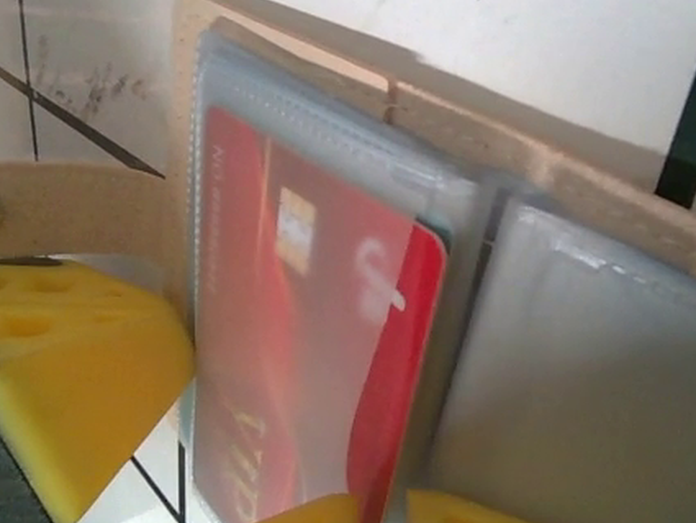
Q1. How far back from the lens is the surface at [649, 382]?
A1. Roughly 61 millimeters.

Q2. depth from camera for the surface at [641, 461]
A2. Roughly 63 millimeters.

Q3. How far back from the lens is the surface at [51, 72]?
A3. 189 millimeters, roughly.

